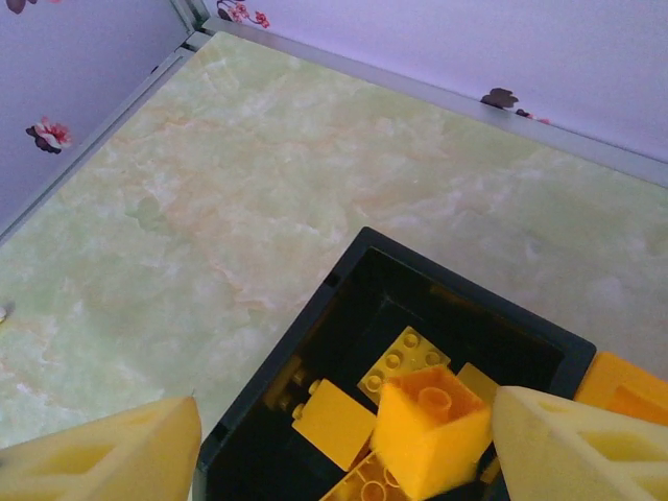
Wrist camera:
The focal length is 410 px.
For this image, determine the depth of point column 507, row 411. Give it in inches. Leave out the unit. 3.3
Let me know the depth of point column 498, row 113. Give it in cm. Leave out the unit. 34.2
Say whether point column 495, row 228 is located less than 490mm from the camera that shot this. Yes
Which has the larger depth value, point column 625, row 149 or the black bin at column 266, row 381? point column 625, row 149
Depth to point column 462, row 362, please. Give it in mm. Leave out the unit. 246
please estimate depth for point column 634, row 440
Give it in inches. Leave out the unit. 2.7
